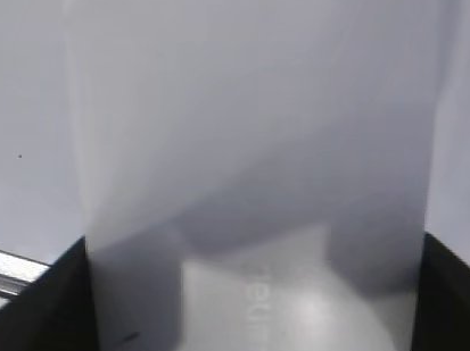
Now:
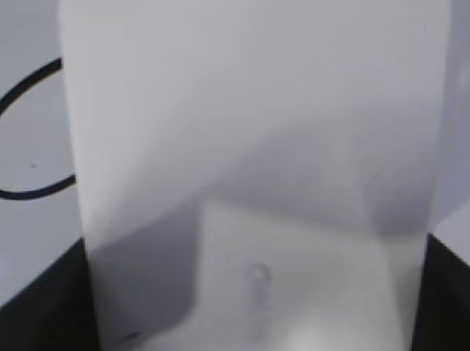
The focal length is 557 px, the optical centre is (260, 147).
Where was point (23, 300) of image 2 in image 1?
on the gripper
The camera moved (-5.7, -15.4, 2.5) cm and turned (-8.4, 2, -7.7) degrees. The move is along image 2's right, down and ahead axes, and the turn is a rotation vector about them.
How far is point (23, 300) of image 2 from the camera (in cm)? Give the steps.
In image 1: it moves with the camera, so can't triangulate
Depth by eye ≈ 8.9 cm
